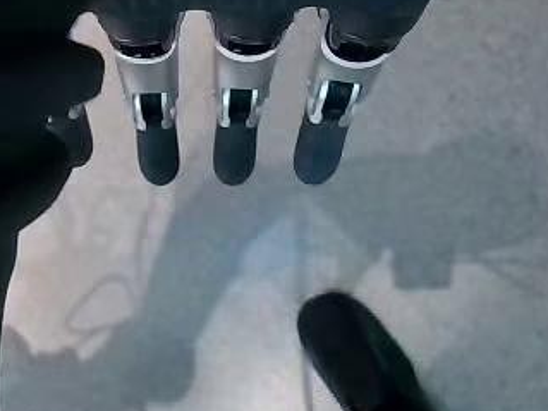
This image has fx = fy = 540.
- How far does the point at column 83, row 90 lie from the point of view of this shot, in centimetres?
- 7.4 cm
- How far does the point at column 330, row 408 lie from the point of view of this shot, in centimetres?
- 50.6 cm
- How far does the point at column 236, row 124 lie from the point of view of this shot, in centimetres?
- 18.7 cm
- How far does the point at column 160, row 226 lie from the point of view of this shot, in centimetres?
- 56.9 cm
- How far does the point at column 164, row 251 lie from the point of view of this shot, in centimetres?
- 56.5 cm
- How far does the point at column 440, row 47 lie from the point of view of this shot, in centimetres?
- 53.2 cm
